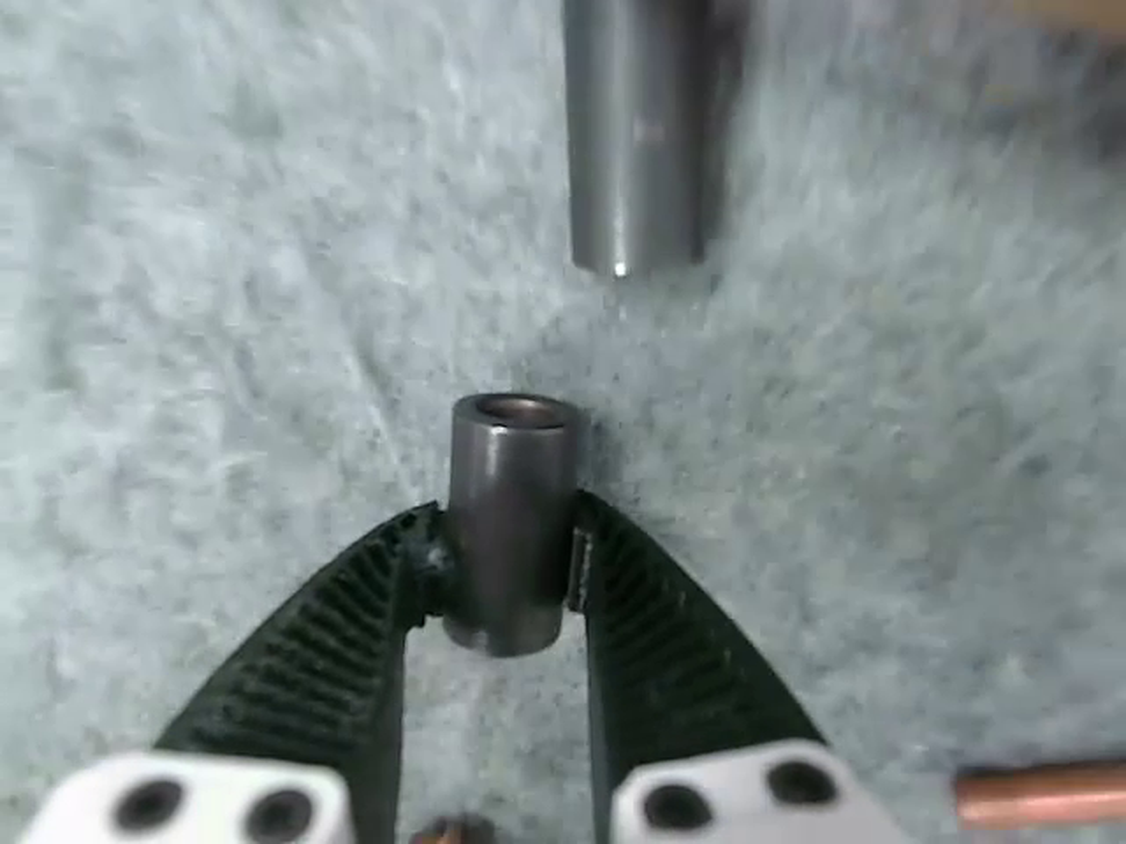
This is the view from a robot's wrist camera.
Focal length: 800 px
Does the dark sleeve at (509, 519) stretch wider than 4 cm? Reply YES or NO.
=> NO
How long is the dark sleeve at (509, 519), as best you can tell? (Unit: cm) Roughly is fine. Digits only.
=> 4
